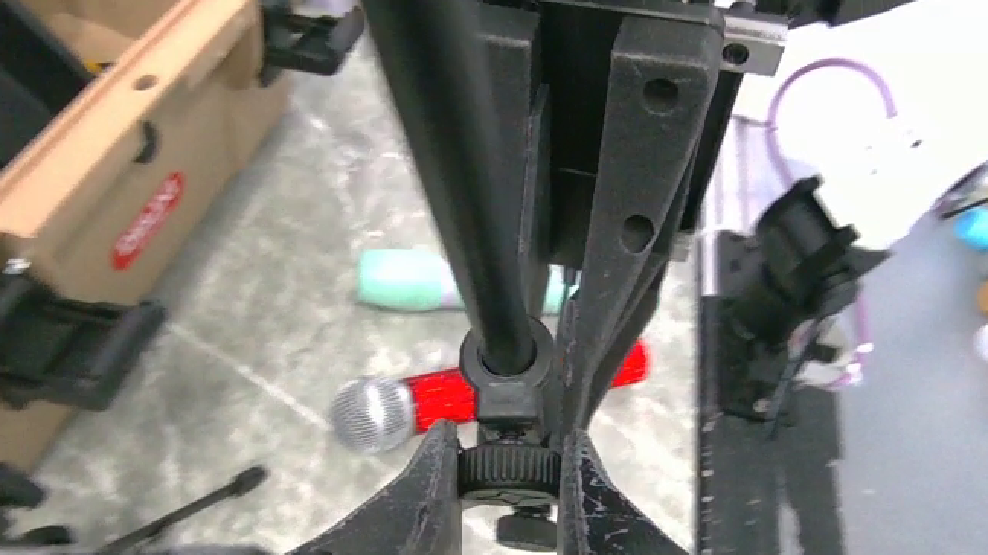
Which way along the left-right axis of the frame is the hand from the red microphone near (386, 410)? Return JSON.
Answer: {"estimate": "right"}
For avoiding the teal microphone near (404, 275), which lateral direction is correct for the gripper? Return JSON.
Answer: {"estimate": "right"}
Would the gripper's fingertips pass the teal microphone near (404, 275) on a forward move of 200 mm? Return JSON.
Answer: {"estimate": false}
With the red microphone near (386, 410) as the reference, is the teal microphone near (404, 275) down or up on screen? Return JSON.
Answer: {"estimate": "up"}
